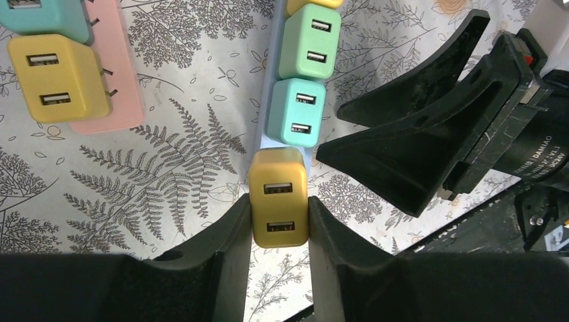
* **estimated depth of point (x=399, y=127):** 16.8 centimeters
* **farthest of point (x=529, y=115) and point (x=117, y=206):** Point (x=117, y=206)
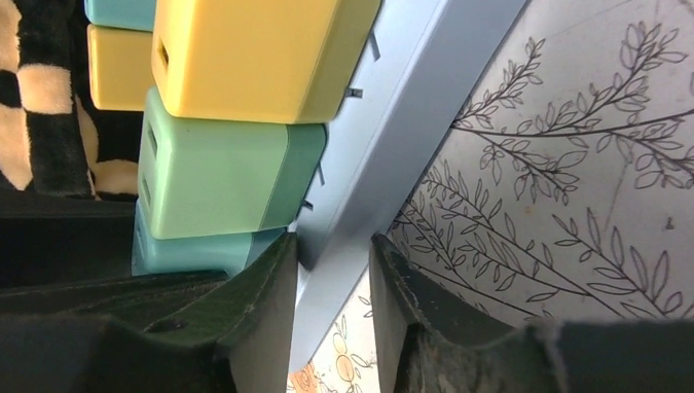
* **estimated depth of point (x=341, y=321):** 18.4 centimeters
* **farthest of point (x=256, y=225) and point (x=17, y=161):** Point (x=17, y=161)
